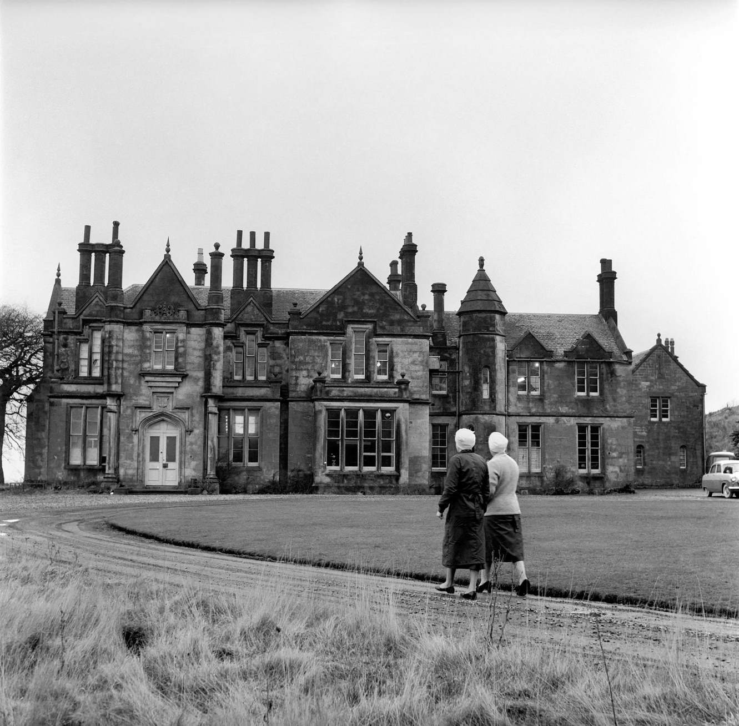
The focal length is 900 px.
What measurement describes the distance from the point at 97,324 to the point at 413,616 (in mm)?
35608

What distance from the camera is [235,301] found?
46.0 metres

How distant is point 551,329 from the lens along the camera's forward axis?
51.0m

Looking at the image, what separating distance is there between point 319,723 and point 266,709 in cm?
47

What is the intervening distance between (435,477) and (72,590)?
3767 centimetres

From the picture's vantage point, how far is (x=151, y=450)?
40.7 metres

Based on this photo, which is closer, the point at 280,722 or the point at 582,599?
the point at 280,722

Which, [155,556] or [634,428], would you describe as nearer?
[155,556]

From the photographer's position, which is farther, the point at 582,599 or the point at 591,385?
the point at 591,385

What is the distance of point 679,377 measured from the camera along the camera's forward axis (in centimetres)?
5709

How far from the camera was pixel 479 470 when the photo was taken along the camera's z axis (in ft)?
36.3

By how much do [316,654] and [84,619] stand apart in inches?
99.8

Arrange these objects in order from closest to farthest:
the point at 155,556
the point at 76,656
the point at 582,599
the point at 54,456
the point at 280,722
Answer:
the point at 280,722 < the point at 76,656 < the point at 582,599 < the point at 155,556 < the point at 54,456

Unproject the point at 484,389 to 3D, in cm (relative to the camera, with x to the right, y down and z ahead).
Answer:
(590, 138, 4622)

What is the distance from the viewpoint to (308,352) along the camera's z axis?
4291 centimetres

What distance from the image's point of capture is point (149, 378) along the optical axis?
4069cm

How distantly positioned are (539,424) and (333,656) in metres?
41.2

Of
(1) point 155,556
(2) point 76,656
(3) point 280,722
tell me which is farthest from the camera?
(1) point 155,556

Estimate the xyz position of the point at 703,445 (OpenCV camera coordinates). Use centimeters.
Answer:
(2096, 518, 5684)

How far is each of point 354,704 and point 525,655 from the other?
5.10 ft

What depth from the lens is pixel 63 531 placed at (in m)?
19.1

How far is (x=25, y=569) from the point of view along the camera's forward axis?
38.9ft

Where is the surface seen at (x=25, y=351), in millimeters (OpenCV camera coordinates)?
(-17080, -593, 44969)
